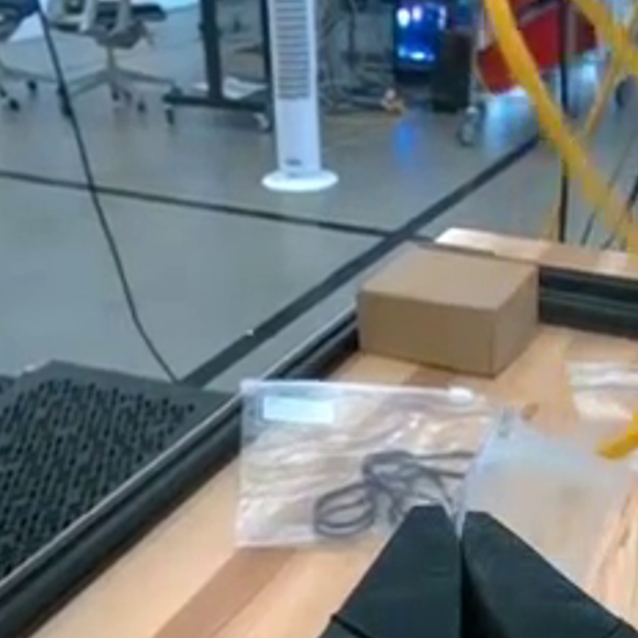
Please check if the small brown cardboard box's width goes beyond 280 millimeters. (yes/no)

No

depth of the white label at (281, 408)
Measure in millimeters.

566

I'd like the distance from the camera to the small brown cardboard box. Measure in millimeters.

631

